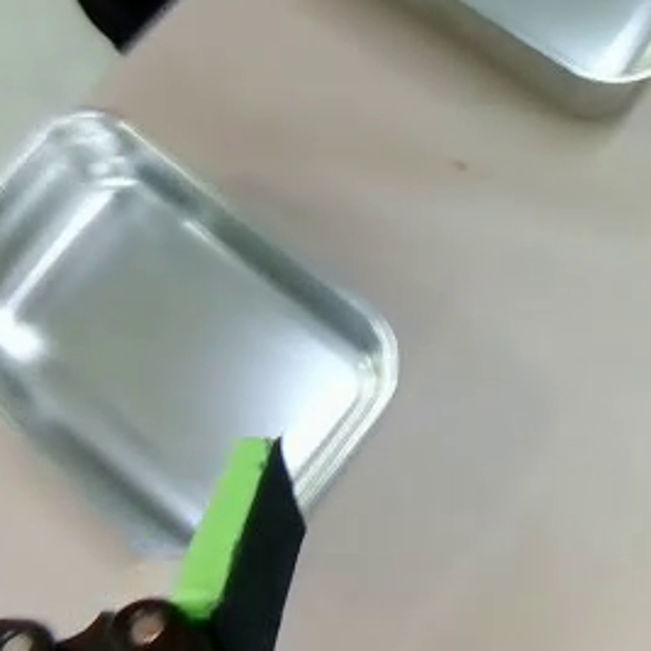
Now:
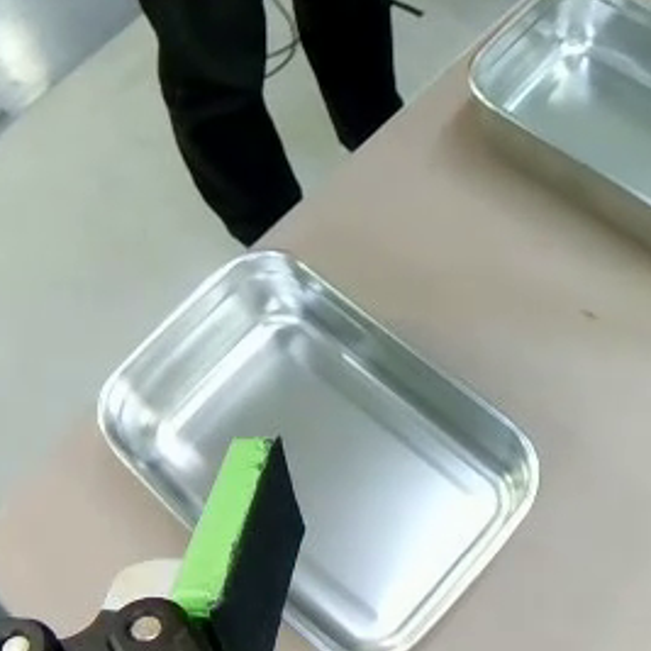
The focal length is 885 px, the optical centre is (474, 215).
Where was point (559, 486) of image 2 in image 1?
[425, 365]
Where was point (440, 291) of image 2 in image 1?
[292, 141]
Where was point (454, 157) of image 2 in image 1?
out of view
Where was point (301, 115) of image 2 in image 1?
out of view
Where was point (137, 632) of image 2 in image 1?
on the gripper
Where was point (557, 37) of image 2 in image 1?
out of view
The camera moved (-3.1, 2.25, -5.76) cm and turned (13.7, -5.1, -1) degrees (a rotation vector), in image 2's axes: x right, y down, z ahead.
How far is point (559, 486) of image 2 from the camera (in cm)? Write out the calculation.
Same point in image 1: (425, 365)
Lens distortion: too large to triangulate
Depth ≈ 41.9 cm
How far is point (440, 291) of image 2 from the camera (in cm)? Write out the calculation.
Same point in image 1: (292, 141)
Lens distortion: small
Corrected for the turn = (292, 141) rotated by (-13.7, 5.1, 1) degrees = (371, 351)
Disparity in x = 371 - 440 = -69 px
Pixels from centre = 371 - 474 = -103 px
Depth = (focal length × move right - pixels from centre × move ahead) / disparity = (885 × (-3.1) - (-103) × (-5.76)) / (-69) = (-2743.5 - 593.28) / (-69) = -3336.78 / (-69) = 48.4 cm
